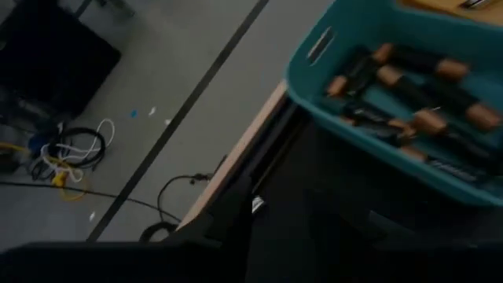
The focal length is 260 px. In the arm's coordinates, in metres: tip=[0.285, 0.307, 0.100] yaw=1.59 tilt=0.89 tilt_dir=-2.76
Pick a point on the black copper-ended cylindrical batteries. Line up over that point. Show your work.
Black copper-ended cylindrical batteries: at (430, 121)
Going straight down, the gripper lands at: (319, 222)
Offset right in the picture: about 0.083 m
Offset up in the picture: about 0.055 m
Picture right, in the arm's axes = (cos(yaw), sin(yaw)) = (cos(1.59), sin(1.59)) = (-0.019, 1.000)
Picture up, in the arm's axes = (-sin(yaw), cos(yaw)) = (-1.000, -0.019)
Move = offset right * picture right + offset up * picture up = 0.083 * (-0.019, 1.000) + 0.055 * (-1.000, -0.019) = (-0.057, 0.082) m
New position = tip + move = (0.285, 0.307) + (-0.057, 0.082) = (0.228, 0.389) m
Length of the move = sqrt((-0.057)^2 + 0.082^2) = 0.100 m
Lined up before moving (within 0.02 m)? 0.100 >= 0.02, so no
